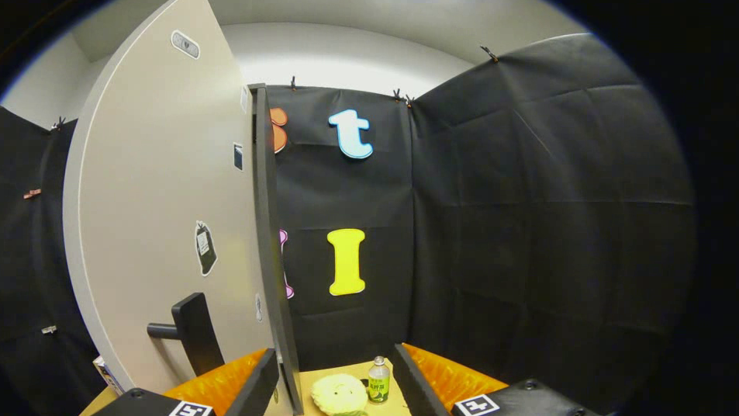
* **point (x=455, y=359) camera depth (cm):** 86
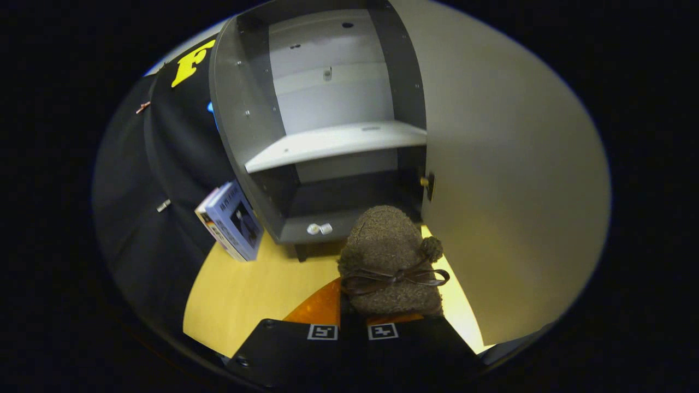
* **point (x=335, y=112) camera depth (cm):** 45
